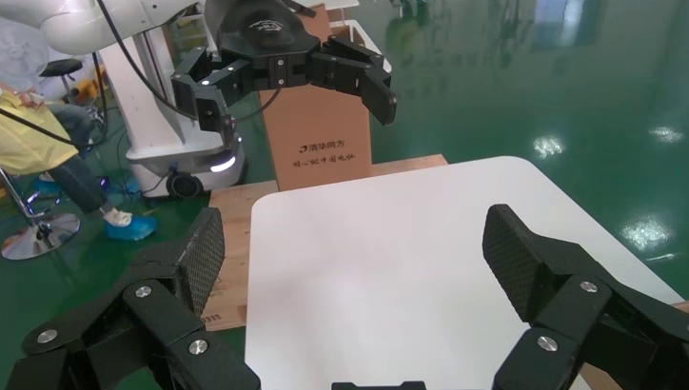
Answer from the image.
What's the camera depth reading for point (383, 193)?

It's 0.826 metres away.

How far is point (442, 253) to point (383, 193)?

0.194 metres

How far does the camera sit from point (649, 215)?

About 1.795 metres.

Estimate the distance from the camera to point (378, 199).

Somewhere near 0.810 metres.

